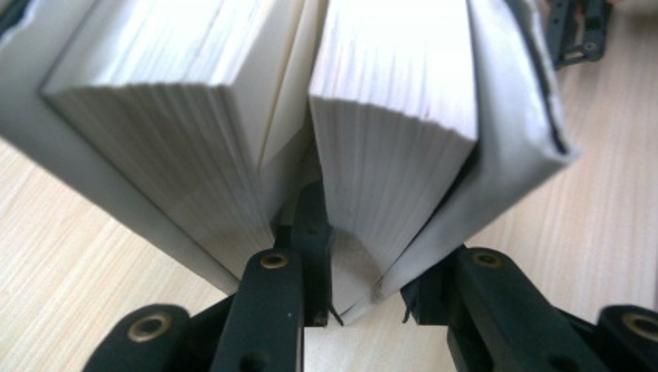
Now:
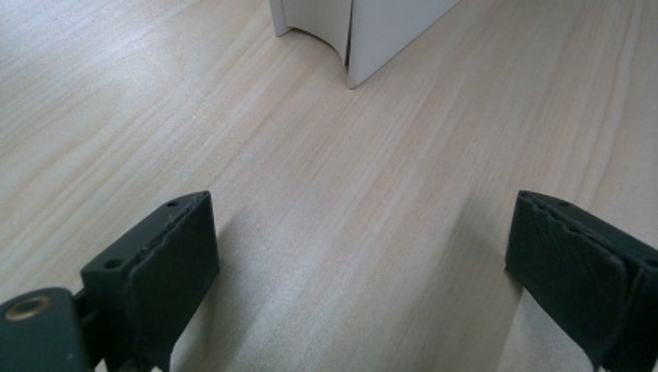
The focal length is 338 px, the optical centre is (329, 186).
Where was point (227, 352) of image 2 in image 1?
out of view
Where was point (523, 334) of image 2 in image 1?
out of view
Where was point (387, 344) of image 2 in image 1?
out of view
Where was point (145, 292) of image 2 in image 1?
on the gripper
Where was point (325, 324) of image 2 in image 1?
out of view
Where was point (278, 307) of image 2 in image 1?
out of view
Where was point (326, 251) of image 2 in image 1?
[352, 356]
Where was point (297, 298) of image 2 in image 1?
out of view
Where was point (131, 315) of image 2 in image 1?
on the gripper
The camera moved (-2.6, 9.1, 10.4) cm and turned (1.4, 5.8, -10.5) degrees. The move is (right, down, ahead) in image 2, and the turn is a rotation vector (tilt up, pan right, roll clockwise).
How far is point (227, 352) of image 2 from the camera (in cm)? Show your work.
In image 1: out of view, so can't triangulate
Depth by eye ≈ 9.1 cm
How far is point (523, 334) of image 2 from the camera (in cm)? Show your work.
In image 1: out of view, so can't triangulate
Depth by eye ≈ 9.3 cm
